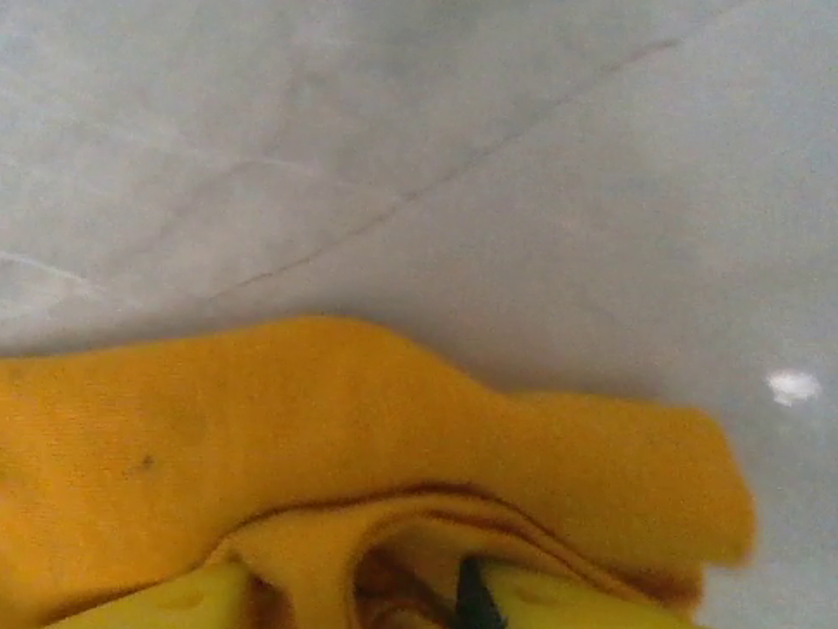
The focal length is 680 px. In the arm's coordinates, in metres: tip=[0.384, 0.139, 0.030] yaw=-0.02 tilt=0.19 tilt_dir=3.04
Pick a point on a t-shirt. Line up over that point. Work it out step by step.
T-shirt: pixel (151, 425)
Spot straight below the gripper: (358, 597)
Error right in the image ≈ -0.028 m
Error up in the image ≈ 0.022 m
Image right, in the arm's axes = (cos(yaw), sin(yaw)) = (cos(-0.02), sin(-0.02)) = (1.000, -0.020)
Image up, in the arm's axes = (-sin(yaw), cos(yaw)) = (0.020, 1.000)
Move = error right · image right + error up · image up = -0.028 · (1.000, -0.020) + 0.022 · (0.020, 1.000) = (-0.028, 0.023) m
New position = tip + move = (0.384, 0.139) + (-0.028, 0.023) = (0.356, 0.162) m
Length of the move = √((-0.028)² + 0.023²) = 0.036 m
Lined up before the move (within 0.02 m)? 0.036 ≥ 0.02, so no
